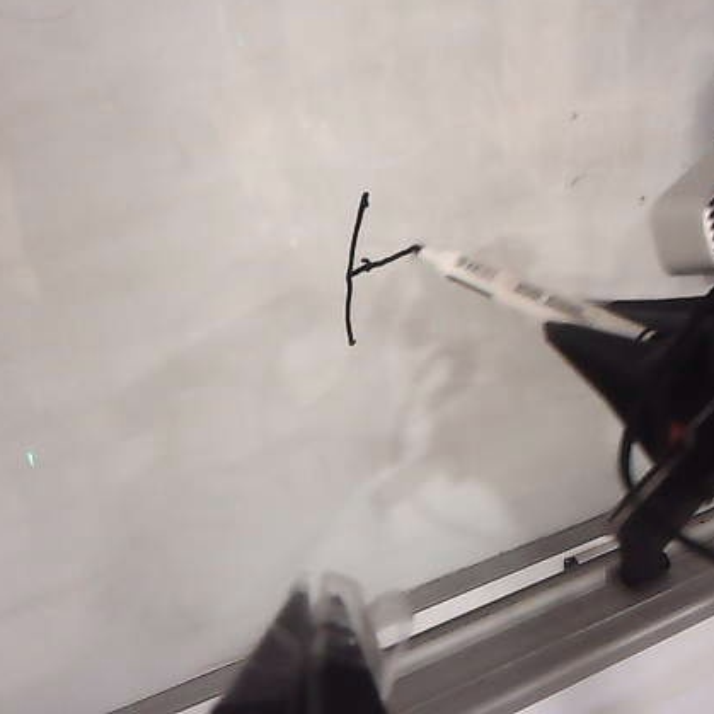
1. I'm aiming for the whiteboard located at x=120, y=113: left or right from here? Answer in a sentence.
Relative to the gripper, the whiteboard is on the left.
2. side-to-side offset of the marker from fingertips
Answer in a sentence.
The left/right gap between the gripper fingers and the marker measures 5.2 cm to the right.
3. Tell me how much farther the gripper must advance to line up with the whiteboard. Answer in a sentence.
In the gripper's forward direction, the gap from the tips to the whiteboard measures 23.9 cm.
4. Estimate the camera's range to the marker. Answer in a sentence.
The z-distance from the camera to the marker is 34.9 cm.
